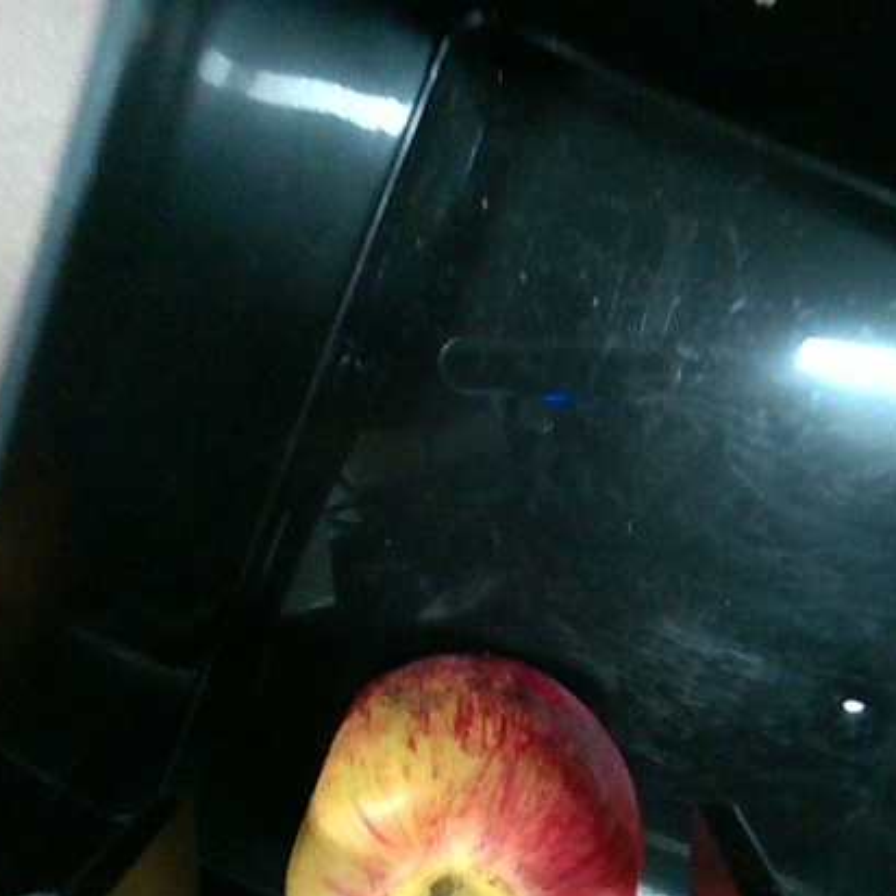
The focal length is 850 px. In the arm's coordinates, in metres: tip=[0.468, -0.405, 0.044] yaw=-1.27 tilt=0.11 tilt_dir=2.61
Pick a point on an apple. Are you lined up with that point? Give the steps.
Apple: at (470, 849)
Where the gripper would land: (443, 849)
Offset right in the picture ~ 0.007 m
Offset up in the picture ~ 0.010 m
Picture right, in the arm's axes = (cos(yaw), sin(yaw)) = (cos(-1.27), sin(-1.27)) = (0.296, -0.955)
Picture up, in the arm's axes = (-sin(yaw), cos(yaw)) = (0.955, 0.296)
Move = offset right * picture right + offset up * picture up = 0.007 * (0.296, -0.955) + 0.010 * (0.955, 0.296) = (0.012, -0.004) m
New position = tip + move = (0.468, -0.405) + (0.012, -0.004) = (0.480, -0.409) m
Length of the move = sqrt(0.012**2 + (-0.004)**2) = 0.013 m
Lined up (within 0.02 m)? 0.013 < 0.02, so yes
